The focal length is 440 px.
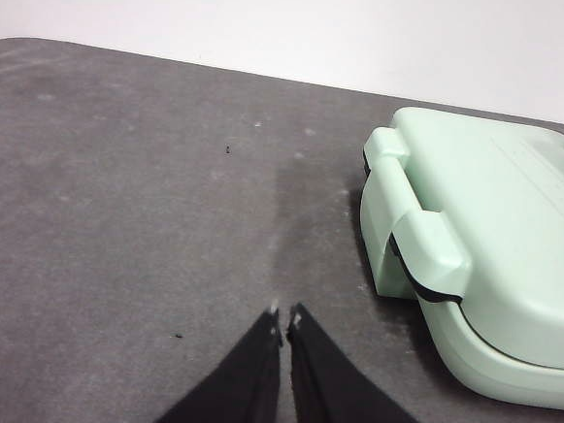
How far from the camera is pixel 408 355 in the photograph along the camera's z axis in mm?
264

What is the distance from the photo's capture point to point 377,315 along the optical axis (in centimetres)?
28.8

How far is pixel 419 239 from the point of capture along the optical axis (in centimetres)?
24.3

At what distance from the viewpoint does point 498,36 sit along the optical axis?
669mm

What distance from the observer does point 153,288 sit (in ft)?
0.91

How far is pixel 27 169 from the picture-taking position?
36.6 cm

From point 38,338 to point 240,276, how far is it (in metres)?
0.12

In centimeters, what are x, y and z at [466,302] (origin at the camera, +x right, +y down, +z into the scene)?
(9.3, 4.6, 22.2)

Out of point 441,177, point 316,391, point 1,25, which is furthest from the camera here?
point 1,25

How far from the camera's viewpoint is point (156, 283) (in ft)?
0.92

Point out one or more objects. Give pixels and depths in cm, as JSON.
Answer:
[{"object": "flat mint-green griddle cover", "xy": [512, 233], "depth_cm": 23.9}]

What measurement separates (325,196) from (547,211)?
0.19 m

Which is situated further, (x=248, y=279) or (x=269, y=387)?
(x=248, y=279)

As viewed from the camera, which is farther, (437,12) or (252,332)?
(437,12)

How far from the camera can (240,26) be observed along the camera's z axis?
2.152 ft

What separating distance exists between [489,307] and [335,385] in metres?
0.16

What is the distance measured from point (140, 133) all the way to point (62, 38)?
0.33 meters

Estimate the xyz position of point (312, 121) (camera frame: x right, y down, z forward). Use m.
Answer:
(0.038, -0.114, 0.558)
